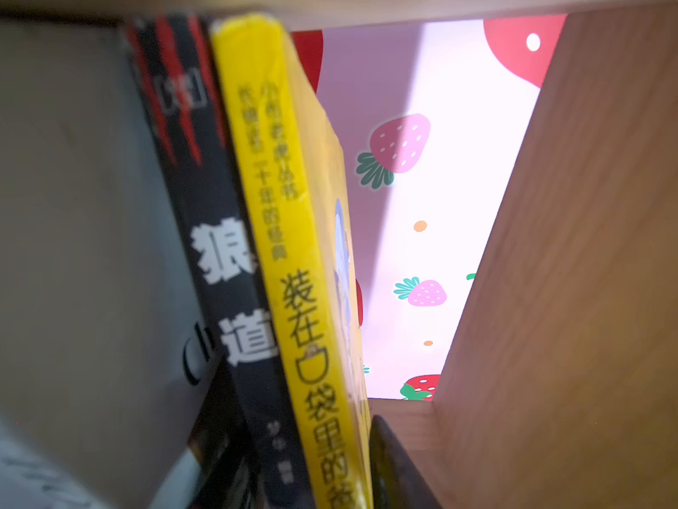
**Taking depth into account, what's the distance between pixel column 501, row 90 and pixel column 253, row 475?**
~36.7 centimetres.

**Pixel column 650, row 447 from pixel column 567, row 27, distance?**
~19.9 centimetres.

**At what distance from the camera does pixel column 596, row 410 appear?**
~14.3 centimetres.

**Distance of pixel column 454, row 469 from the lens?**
~30.1 centimetres.

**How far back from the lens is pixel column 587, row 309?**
~15.2 centimetres.

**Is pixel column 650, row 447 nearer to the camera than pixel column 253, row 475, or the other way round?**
Pixel column 253, row 475.

